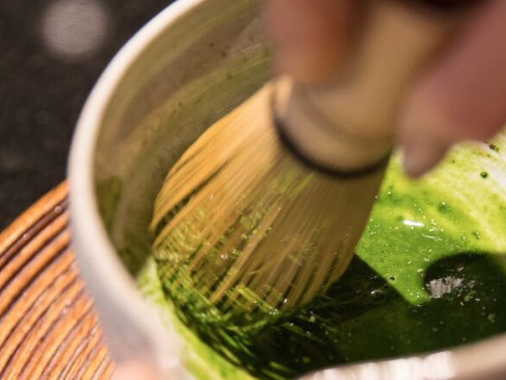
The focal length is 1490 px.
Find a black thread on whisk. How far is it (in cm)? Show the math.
Pixel: (315, 163)
Endpoints: (275, 129), (380, 172)
Size in the image = sqrt((380 - 275)**2 + (172 - 129)**2) = 113 px
Actual size ~ 2.6 cm
Distance = focal length * actual size / size in the image = 1490 * 2.6 / 113 = 34.3 cm
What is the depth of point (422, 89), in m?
0.287
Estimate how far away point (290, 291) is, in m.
0.385
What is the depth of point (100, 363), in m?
0.411
